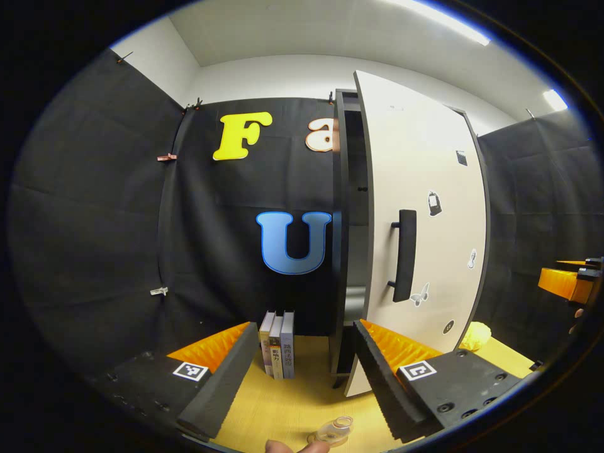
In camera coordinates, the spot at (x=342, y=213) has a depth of 394 millimeters.
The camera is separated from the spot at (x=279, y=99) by 885 millimeters.
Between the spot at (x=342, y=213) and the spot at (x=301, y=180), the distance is 518 millimeters.
